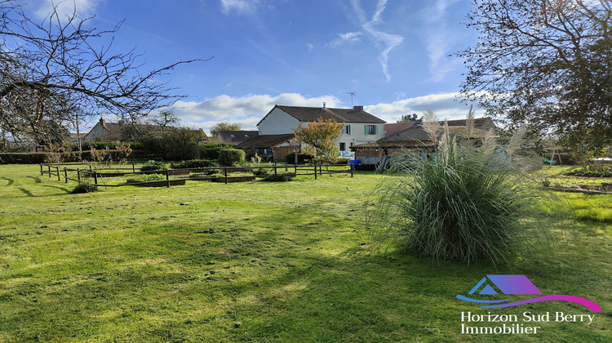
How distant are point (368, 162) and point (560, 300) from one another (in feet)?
73.9

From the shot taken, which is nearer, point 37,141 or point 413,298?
point 413,298

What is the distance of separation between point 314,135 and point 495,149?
2068 centimetres

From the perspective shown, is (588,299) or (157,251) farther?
(157,251)

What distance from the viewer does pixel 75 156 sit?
84.8 ft

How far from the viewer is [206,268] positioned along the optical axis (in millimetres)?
3875

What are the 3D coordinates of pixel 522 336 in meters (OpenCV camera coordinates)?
(1.67, 1.27, 2.40)

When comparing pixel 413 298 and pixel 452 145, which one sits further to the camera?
pixel 452 145

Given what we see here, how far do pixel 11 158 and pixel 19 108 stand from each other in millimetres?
36870

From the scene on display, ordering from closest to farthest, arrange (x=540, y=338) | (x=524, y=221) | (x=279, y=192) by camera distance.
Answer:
(x=540, y=338) → (x=524, y=221) → (x=279, y=192)

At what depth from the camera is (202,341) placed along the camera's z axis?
2377 mm

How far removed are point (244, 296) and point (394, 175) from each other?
261 centimetres

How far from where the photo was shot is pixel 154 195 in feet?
35.4

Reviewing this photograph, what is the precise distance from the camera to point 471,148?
4.29m

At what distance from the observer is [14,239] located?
5289 mm

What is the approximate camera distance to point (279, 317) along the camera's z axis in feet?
8.91

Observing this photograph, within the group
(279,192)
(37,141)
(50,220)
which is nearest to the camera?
(37,141)

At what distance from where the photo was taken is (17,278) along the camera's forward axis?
366 centimetres

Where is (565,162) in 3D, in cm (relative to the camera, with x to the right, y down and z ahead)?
(2171, -72, 2605)

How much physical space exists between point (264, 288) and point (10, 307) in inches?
95.4

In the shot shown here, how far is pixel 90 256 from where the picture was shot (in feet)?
14.3

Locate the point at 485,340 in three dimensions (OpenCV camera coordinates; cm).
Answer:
(136, 128, 235)

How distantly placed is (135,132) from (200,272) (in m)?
2.44
